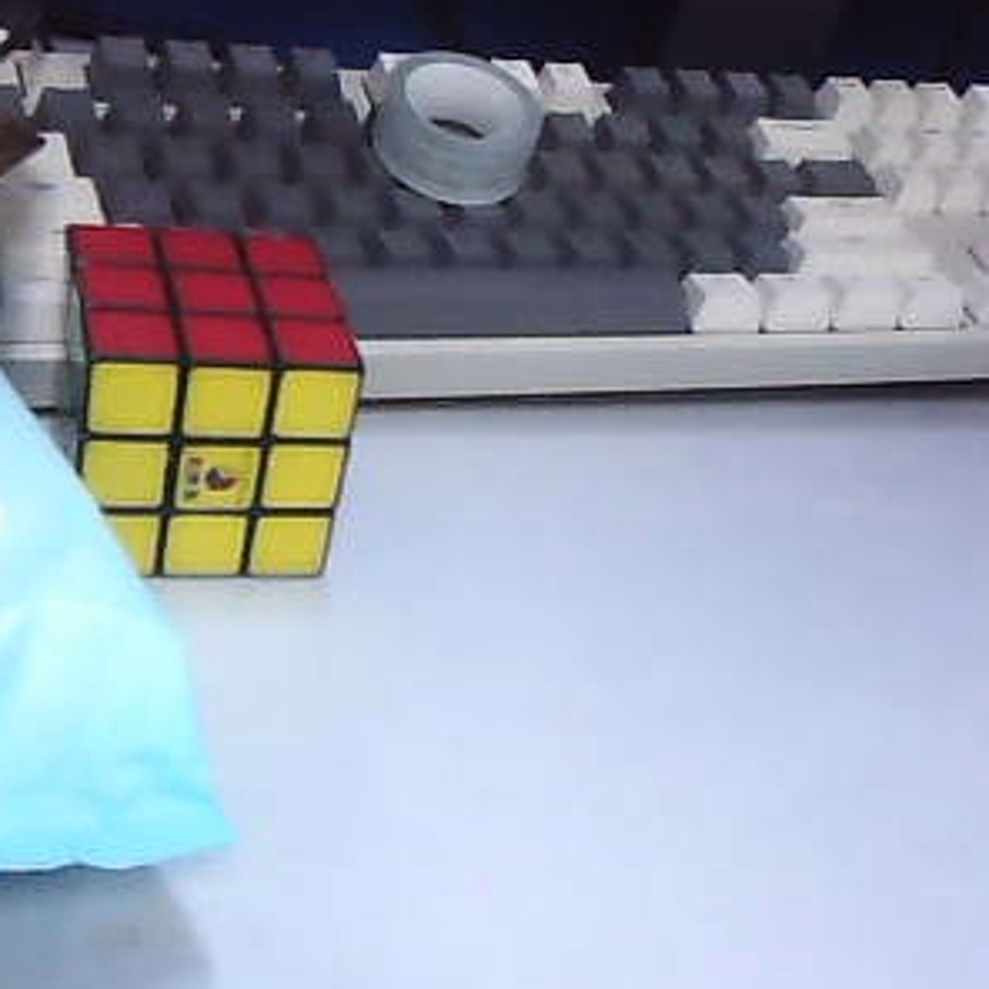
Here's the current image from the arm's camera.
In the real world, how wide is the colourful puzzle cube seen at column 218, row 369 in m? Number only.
0.055
